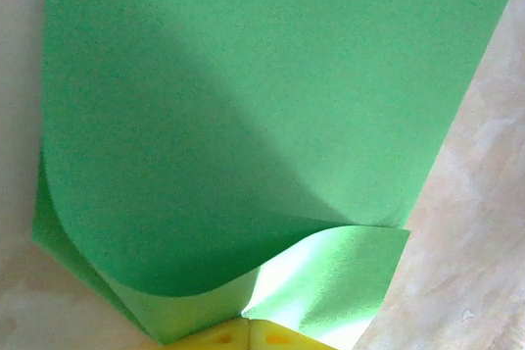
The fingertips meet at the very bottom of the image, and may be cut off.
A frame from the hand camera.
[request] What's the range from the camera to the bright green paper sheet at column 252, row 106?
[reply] Roughly 2.7 in.
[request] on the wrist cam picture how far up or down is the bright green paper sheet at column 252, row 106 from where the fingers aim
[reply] 2.2 in up in the wrist view.
